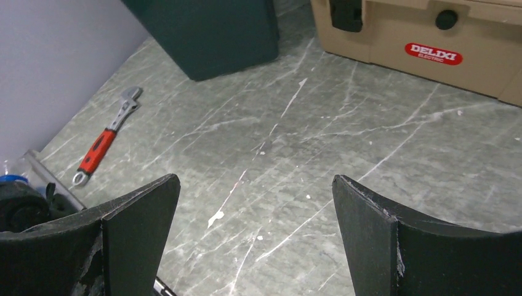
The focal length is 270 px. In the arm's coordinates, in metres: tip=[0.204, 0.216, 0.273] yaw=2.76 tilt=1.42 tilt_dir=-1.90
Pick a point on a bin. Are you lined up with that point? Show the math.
Bin: pixel (216, 35)
Going straight down, the gripper lands at: (317, 255)
Error right in the picture: about -0.136 m
Error up in the picture: about 0.363 m
Picture right, in the arm's axes = (cos(yaw), sin(yaw)) = (cos(2.76), sin(2.76)) = (-0.928, 0.372)
Picture up, in the arm's axes = (-sin(yaw), cos(yaw)) = (-0.372, -0.928)
Move = error right * picture right + error up * picture up = -0.136 * (-0.928, 0.372) + 0.363 * (-0.372, -0.928) = (-0.009, -0.387) m
Goal = tip + move = (0.204, 0.216) + (-0.009, -0.387) = (0.195, -0.171) m
Distance to move = sqrt((-0.009)^2 + (-0.387)^2) = 0.387 m
Lined up (within 0.02 m)? 0.387 >= 0.02, so no
